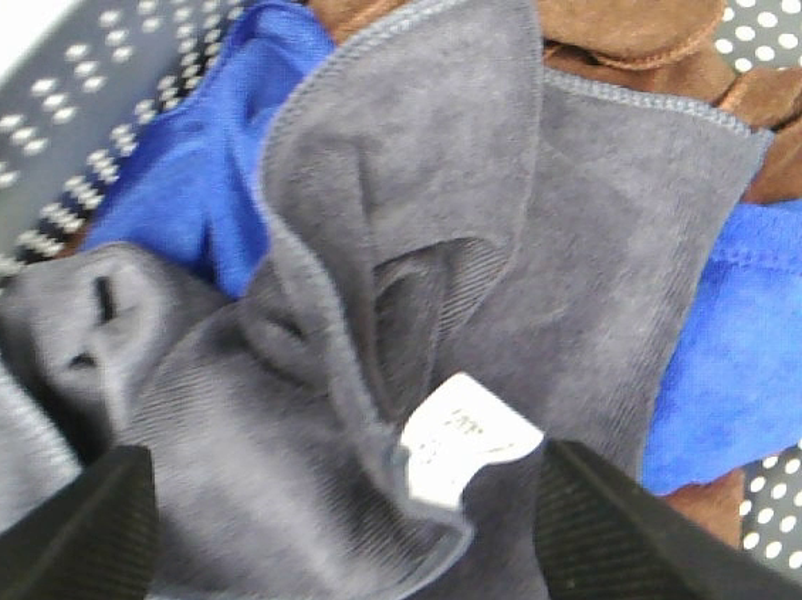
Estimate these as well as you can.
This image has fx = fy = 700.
planar gripper move to the towel at 533,257	6.1 cm to the right, then 0.9 cm up
side offset from the jaws to the brown cloth at 633,27	9.7 cm to the right
the bright blue cloth at 192,170 L/R of the gripper	left
remaining stroke from the fingertips to the towel at 533,257	10.9 cm
